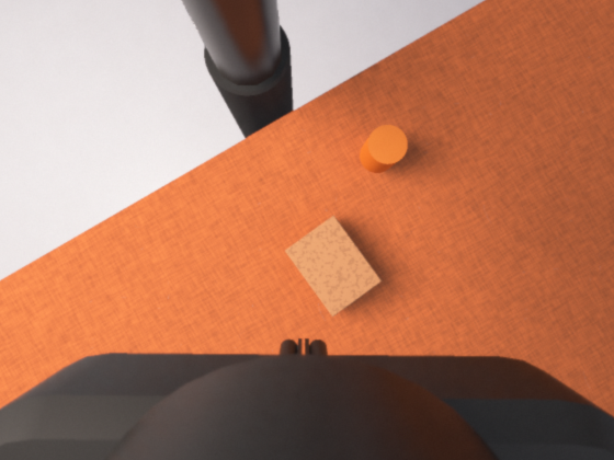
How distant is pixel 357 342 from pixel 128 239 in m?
0.269

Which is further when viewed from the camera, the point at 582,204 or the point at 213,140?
the point at 213,140

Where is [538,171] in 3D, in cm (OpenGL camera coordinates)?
(25.1, 6.3, -36.6)

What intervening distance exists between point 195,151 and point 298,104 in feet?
1.164

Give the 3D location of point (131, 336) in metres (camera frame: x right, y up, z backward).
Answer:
(-0.187, -0.114, -0.352)

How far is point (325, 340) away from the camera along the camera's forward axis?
35.6cm

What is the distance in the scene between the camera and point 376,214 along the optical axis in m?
0.361

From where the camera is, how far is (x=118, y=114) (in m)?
1.034

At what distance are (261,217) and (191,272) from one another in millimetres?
95

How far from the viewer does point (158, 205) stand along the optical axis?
1.167 ft

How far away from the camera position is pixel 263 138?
0.360m

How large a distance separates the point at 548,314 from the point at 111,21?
52.63 inches

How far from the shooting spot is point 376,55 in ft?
3.464

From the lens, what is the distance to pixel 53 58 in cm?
103.3

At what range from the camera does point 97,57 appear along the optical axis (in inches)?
40.81
